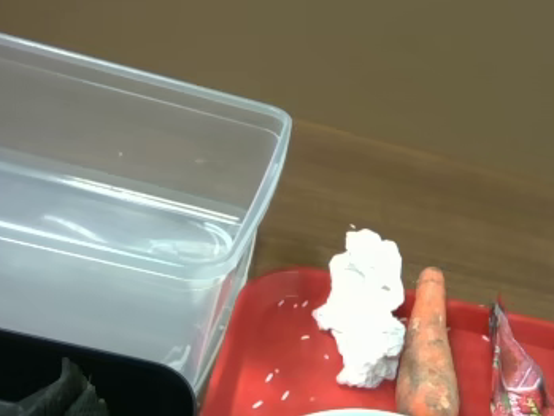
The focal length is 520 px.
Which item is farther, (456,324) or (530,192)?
(530,192)

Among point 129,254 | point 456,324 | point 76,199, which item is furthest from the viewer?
point 76,199

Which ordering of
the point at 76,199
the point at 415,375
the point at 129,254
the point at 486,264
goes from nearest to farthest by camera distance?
1. the point at 129,254
2. the point at 415,375
3. the point at 76,199
4. the point at 486,264

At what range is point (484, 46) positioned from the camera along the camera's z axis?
21.30 inches

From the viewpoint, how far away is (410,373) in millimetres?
279

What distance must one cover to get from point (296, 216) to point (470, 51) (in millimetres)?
283

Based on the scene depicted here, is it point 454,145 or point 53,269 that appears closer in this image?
point 53,269

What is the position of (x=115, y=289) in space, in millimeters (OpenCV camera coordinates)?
(-69, 35, 234)

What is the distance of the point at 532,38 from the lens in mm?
528

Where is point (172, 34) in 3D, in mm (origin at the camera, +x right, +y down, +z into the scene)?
(-112, -191, 592)

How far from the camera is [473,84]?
564mm

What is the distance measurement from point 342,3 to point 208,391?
0.426 m

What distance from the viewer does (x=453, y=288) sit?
399 mm

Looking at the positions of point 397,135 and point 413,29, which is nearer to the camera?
point 413,29

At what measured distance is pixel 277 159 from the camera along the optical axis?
30.4 cm

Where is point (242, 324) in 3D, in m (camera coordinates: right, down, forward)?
(-0.020, 0.071, 0.319)

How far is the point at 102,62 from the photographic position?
36.5 centimetres

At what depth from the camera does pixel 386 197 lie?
50.2 cm

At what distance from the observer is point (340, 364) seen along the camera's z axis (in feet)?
1.025

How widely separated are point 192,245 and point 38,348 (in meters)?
0.153

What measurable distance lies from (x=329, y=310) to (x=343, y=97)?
0.330m

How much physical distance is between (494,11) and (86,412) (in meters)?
0.556

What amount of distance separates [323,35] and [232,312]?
1.174 feet
